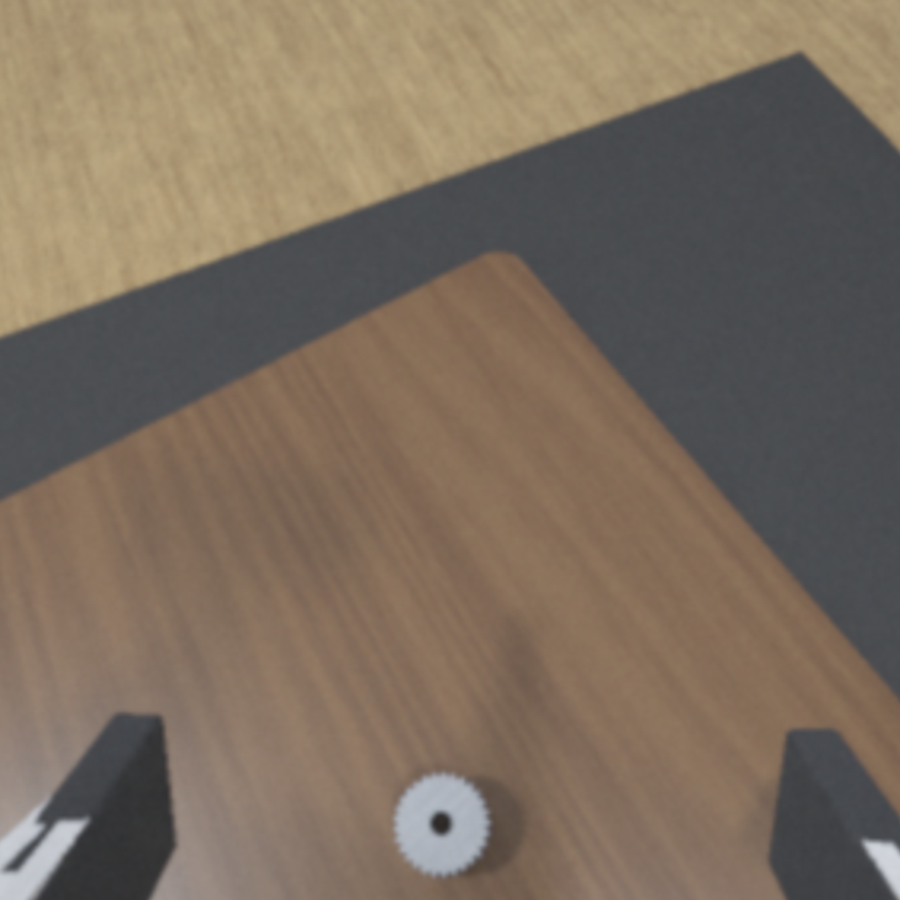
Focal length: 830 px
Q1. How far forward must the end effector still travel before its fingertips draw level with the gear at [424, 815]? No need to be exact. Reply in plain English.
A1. About 0.11 m, forward only.

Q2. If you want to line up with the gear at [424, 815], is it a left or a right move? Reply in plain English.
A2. Confirmed: left.

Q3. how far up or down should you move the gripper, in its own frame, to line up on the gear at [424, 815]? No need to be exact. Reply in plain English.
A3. About 0.09 m down.

